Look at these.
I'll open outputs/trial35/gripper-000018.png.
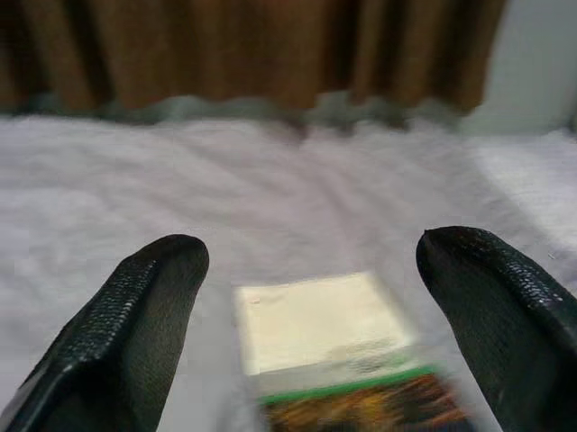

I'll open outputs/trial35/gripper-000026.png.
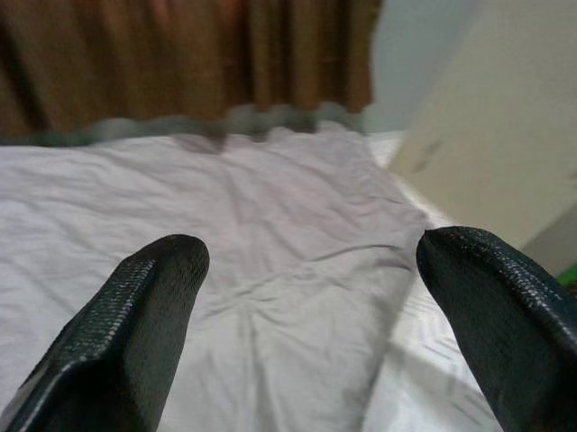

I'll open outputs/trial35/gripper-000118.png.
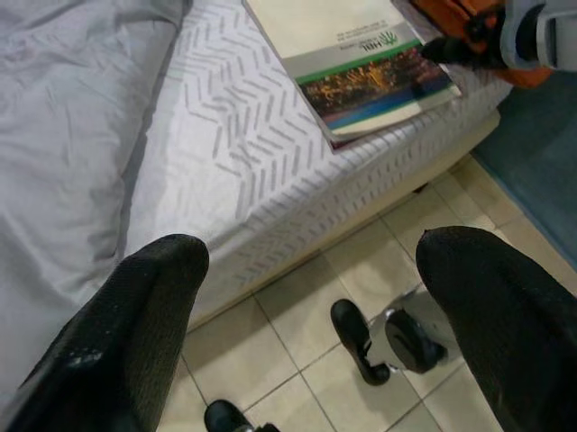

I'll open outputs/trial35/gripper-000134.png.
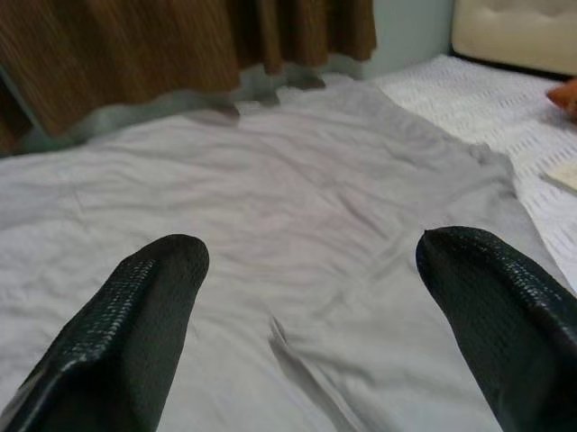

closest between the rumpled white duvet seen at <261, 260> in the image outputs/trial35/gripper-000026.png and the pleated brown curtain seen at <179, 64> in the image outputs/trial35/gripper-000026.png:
The rumpled white duvet.
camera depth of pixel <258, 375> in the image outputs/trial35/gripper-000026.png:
37.2 cm.
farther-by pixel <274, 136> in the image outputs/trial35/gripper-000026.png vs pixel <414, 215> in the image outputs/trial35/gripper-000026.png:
39.9 cm.
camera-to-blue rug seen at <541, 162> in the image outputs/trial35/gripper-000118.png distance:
82.0 cm.
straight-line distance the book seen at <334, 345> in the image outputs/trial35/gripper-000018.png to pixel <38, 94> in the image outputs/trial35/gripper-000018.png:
90.6 cm.
